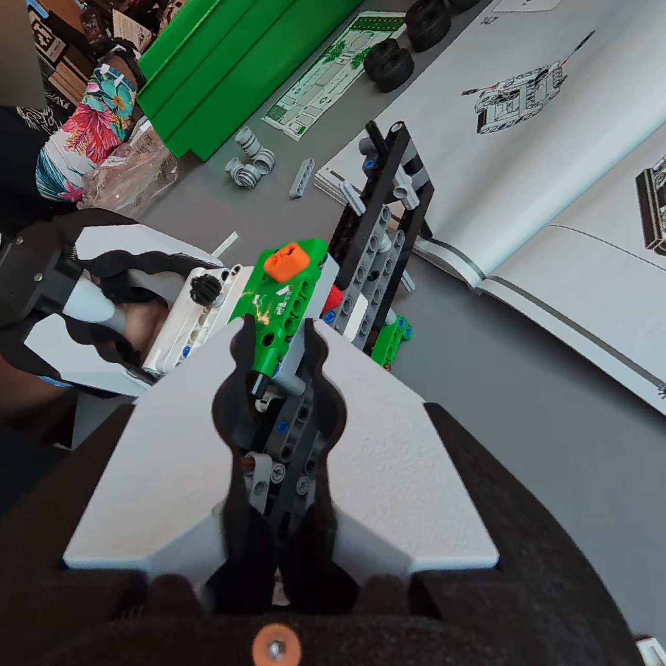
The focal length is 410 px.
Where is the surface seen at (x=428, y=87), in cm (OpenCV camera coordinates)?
(6.4, -17.1, 31.7)

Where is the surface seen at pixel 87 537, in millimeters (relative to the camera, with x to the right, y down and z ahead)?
(-40, 33, 60)

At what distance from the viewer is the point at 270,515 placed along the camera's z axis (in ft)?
0.450

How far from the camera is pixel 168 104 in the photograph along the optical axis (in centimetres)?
46.5

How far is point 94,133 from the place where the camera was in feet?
3.066

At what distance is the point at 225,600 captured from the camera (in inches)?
4.48

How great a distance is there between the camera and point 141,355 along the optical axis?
0.269 meters

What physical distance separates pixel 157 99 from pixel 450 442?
51.3 centimetres

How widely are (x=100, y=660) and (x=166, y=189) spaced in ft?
1.970

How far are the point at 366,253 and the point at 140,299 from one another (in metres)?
0.155

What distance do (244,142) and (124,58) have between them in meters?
0.839

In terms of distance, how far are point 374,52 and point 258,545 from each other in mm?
396

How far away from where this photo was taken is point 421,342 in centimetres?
20.7

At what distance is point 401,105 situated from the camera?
0.324m

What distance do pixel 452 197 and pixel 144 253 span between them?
16.4 centimetres

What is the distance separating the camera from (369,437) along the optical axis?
0.280ft

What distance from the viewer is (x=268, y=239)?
13.37 inches

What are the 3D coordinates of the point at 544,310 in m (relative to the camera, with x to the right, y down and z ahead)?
(0.078, -0.007, 0.168)
